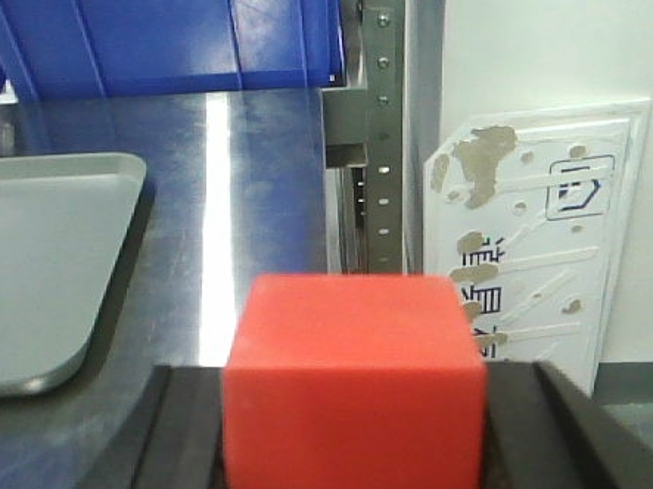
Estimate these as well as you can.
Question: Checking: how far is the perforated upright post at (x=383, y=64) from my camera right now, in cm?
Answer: 83.5 centimeters from the camera.

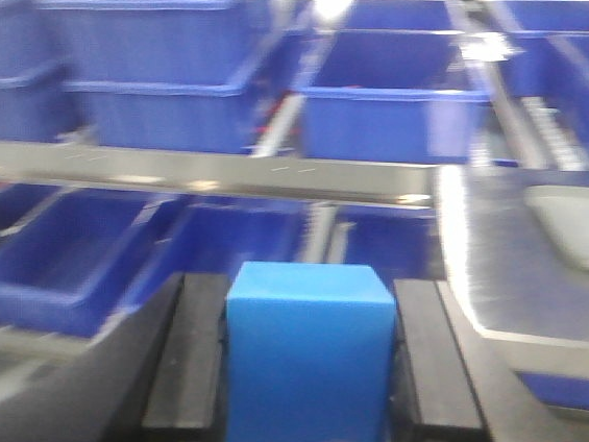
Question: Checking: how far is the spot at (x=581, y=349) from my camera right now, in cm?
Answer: 50.4 centimeters from the camera.

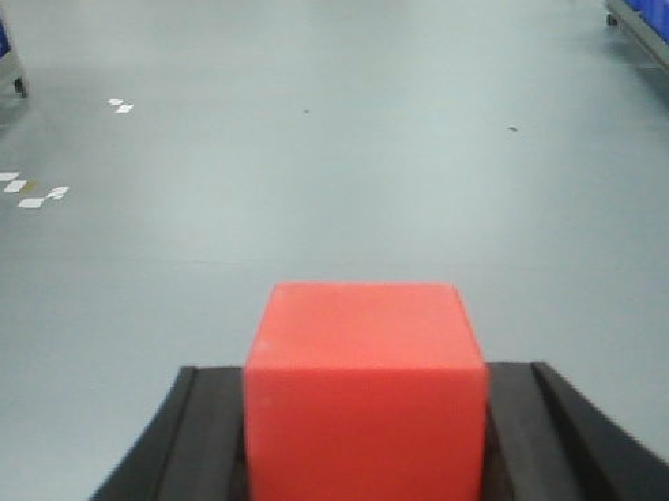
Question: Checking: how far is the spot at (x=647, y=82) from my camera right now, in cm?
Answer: 241.5 centimeters from the camera.

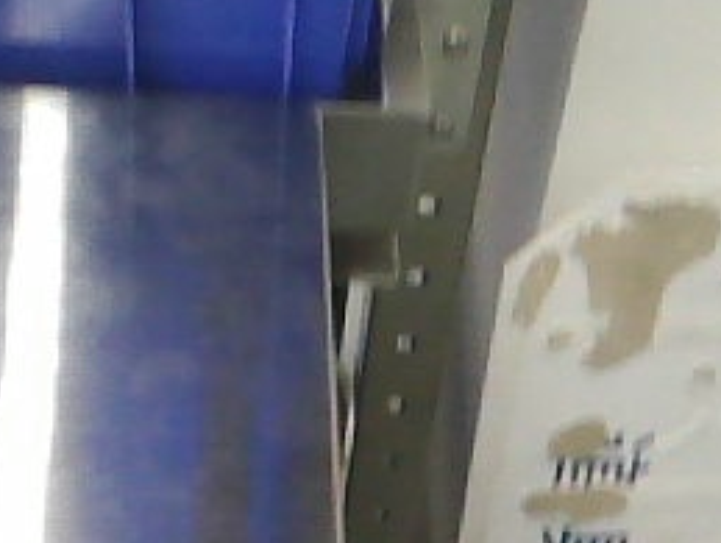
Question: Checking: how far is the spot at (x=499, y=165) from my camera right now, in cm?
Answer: 95.4 centimeters from the camera.

